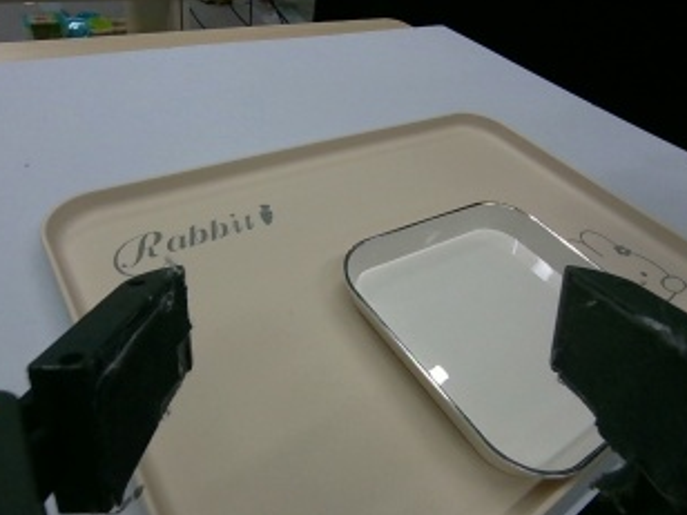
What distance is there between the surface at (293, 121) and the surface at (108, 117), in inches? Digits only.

5.8

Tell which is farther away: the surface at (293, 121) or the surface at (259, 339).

surface at (293, 121)

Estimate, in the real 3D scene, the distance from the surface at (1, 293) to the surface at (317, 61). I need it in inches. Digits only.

15.6

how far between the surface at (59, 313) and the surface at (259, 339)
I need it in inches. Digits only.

3.9

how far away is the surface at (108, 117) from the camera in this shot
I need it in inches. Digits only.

14.5

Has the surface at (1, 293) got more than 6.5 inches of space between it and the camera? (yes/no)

Yes.

